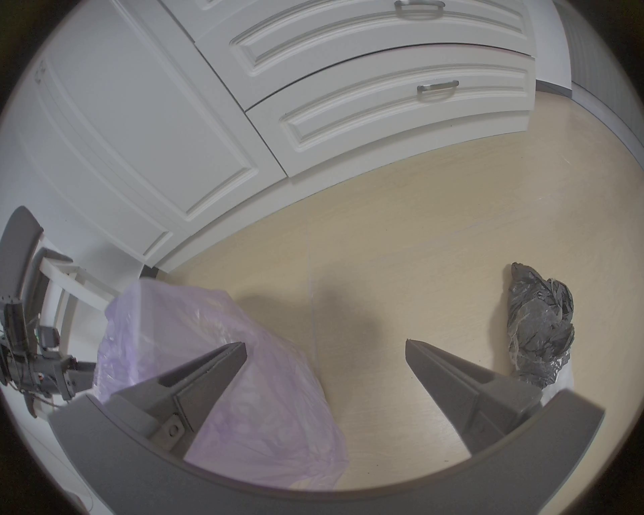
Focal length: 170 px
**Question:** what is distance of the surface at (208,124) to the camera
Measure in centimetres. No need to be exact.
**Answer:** The camera is 27 centimetres from the surface at (208,124).

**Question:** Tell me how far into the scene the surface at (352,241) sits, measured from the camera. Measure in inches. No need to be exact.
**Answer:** Roughly 13 inches.

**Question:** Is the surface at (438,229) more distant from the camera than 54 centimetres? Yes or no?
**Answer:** No

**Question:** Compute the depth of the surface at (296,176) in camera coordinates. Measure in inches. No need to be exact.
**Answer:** Depth: 16 inches.

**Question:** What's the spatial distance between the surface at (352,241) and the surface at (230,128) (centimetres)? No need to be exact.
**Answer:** About 35 centimetres apart.

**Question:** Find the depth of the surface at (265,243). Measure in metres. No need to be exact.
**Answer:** That's 0.44 metres.

